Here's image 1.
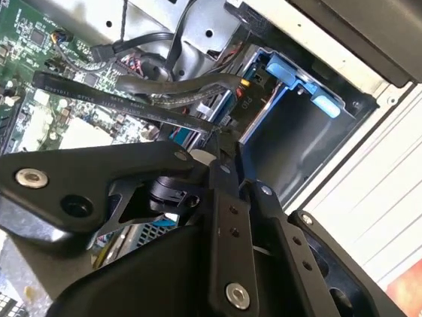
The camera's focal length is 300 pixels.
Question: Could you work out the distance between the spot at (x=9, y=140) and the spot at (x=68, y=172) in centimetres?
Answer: 31.4 centimeters

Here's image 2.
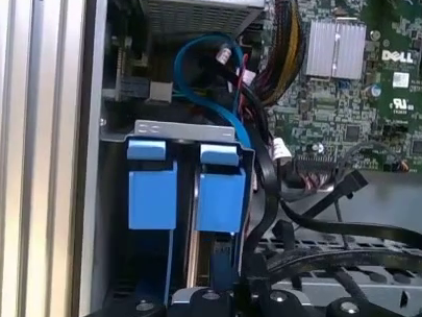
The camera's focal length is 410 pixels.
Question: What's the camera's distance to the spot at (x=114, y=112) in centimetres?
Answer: 19.9 centimeters

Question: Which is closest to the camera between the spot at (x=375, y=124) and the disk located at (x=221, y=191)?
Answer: the disk located at (x=221, y=191)

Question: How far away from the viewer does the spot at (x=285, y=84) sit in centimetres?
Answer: 25.5 centimeters

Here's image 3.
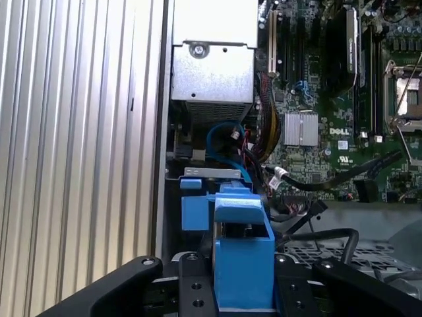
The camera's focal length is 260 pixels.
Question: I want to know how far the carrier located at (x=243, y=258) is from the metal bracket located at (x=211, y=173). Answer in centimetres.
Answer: 10.8 centimeters

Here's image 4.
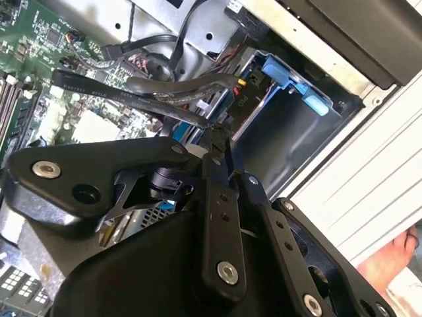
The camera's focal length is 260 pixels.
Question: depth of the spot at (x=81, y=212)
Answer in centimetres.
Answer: 6.4 centimeters

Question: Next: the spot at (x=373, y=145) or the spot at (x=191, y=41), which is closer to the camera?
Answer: the spot at (x=191, y=41)

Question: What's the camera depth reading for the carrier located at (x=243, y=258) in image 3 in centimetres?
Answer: 10.1 centimeters

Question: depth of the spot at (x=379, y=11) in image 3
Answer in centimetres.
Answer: 34.7 centimeters

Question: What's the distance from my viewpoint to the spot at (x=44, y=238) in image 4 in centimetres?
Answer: 6.3 centimeters

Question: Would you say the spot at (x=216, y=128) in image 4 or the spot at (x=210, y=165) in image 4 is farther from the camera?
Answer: the spot at (x=216, y=128) in image 4

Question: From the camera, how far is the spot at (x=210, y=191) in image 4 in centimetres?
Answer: 9.1 centimeters

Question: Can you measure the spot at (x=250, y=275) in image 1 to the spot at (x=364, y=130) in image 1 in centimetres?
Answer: 12.0 centimeters

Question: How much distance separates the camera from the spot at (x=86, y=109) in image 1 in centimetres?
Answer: 31.3 centimeters

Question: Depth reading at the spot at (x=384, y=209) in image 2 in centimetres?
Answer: 35.6 centimeters

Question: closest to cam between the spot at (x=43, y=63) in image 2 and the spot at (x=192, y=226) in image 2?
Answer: the spot at (x=192, y=226) in image 2

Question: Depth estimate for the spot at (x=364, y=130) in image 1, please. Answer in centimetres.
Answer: 15.7 centimeters

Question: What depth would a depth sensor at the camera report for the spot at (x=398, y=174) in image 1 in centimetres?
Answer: 34.3 centimeters

